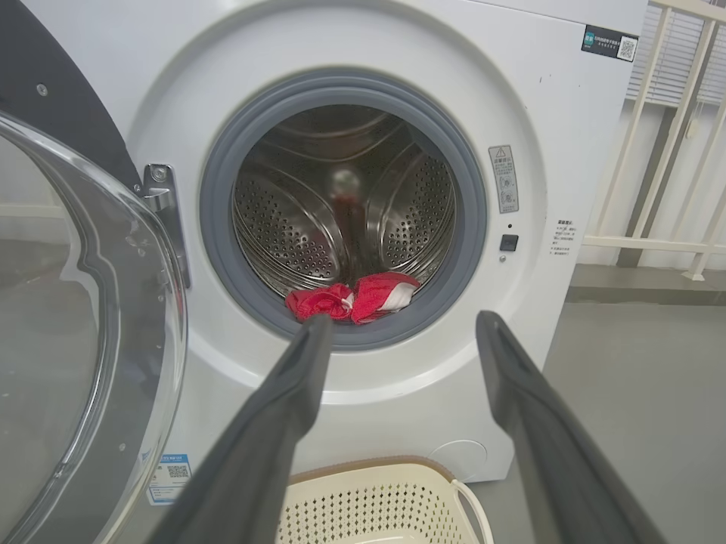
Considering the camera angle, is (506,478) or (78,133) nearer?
(78,133)

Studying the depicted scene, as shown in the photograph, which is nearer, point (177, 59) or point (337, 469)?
point (177, 59)

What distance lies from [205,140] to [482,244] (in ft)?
1.073

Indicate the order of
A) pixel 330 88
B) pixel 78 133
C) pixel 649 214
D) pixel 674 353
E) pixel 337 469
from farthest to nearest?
pixel 649 214
pixel 674 353
pixel 337 469
pixel 330 88
pixel 78 133

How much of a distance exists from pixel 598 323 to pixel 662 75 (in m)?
0.958

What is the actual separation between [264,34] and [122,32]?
0.117 m

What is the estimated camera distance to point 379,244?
2.489 ft

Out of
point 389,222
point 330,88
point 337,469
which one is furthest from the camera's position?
point 389,222

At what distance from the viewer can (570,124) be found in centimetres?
37.0

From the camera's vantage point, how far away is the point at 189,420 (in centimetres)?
50.2

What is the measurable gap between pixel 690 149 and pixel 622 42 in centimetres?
140.9

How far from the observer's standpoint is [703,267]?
1446 millimetres

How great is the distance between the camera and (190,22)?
0.319 meters

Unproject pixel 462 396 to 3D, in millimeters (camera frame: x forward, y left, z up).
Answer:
(515, -144, -180)

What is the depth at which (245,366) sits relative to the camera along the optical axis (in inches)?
19.33

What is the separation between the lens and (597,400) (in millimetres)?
823

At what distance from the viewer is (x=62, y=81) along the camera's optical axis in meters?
0.249

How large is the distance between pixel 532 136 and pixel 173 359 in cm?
40.3

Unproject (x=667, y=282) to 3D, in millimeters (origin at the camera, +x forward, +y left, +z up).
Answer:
(1413, -1306, -47)

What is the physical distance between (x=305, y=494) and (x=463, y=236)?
1.294 ft

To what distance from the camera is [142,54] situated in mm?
327

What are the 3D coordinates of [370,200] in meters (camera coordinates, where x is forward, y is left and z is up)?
(0.742, -0.019, 0.143)

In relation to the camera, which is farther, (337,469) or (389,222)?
(389,222)
